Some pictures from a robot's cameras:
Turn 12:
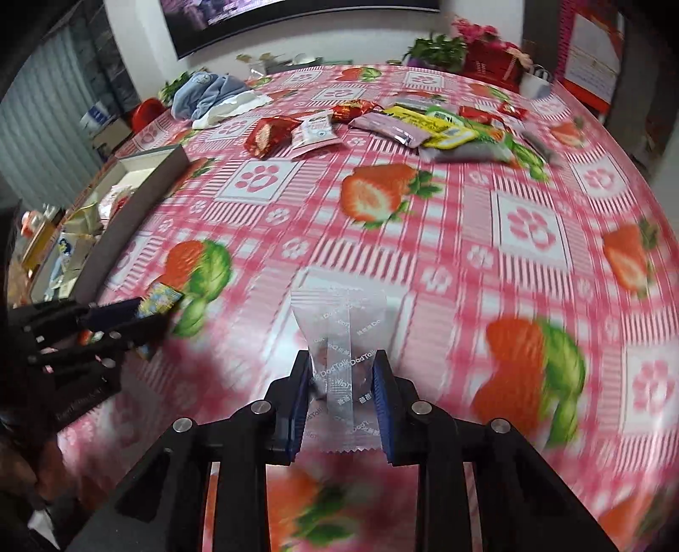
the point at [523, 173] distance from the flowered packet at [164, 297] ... 34.9 cm
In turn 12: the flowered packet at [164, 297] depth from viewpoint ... 16.7 cm
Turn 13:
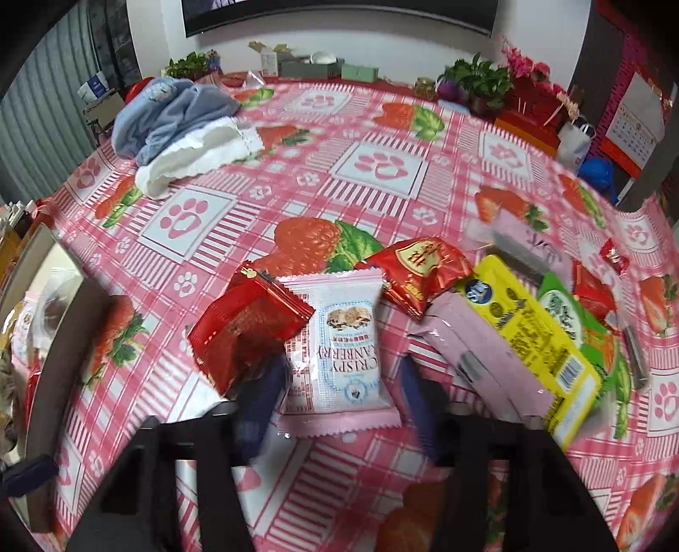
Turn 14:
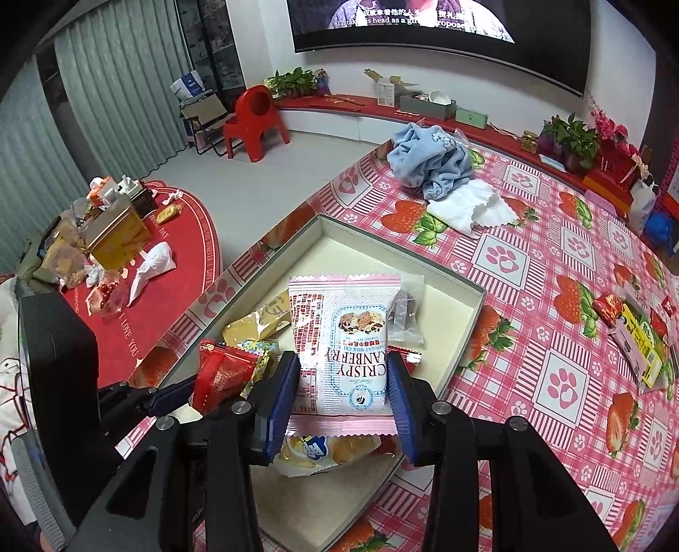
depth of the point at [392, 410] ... 9.7 cm
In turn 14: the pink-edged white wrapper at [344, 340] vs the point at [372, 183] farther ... The point at [372, 183]
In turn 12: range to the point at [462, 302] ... 14.7 cm
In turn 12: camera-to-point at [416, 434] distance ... 6.9 cm
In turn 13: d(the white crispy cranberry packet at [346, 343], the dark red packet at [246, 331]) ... 4.6 cm
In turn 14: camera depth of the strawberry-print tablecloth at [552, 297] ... 24.8 cm
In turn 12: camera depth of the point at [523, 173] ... 20.3 cm
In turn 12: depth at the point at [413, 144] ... 21.5 cm
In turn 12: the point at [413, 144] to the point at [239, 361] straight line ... 23.3 cm
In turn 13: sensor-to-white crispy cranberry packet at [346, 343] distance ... 11.5 cm
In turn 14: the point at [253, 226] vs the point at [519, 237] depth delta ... 93.2 cm
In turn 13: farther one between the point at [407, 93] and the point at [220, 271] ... The point at [407, 93]
